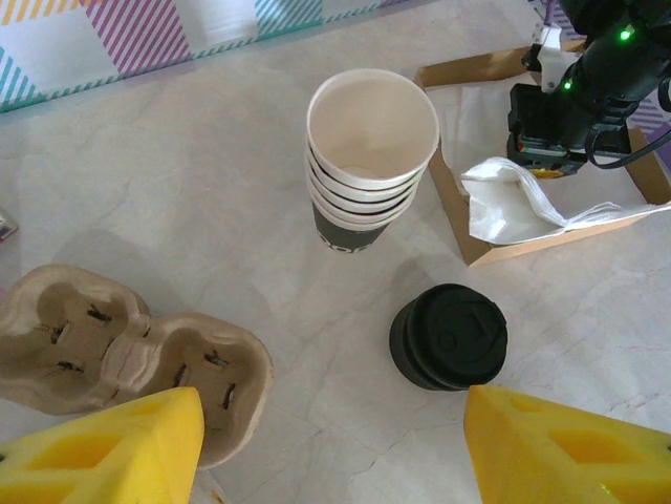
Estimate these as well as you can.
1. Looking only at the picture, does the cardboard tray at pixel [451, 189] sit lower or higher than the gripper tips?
The cardboard tray at pixel [451, 189] is higher in the picture.
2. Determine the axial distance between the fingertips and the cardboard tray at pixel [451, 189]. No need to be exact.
Estimated 34 centimeters.
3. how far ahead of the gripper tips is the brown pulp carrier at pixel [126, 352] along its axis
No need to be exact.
I'd say 18 centimeters.
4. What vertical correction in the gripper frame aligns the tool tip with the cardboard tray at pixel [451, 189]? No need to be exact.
The TCP, moving up or down in the tool frame to center on the cardboard tray at pixel [451, 189], needs to go 5 centimeters down.
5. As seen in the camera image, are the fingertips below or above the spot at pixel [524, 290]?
The fingertips appear below the spot at pixel [524, 290] in the camera image.
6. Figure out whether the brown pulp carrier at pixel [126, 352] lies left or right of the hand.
Left, no doubt.
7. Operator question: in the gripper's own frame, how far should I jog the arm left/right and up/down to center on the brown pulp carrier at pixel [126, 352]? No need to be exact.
It's 16 centimeters left and 13 centimeters down in the gripper's frame.
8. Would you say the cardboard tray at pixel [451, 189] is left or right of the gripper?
The answer is right.
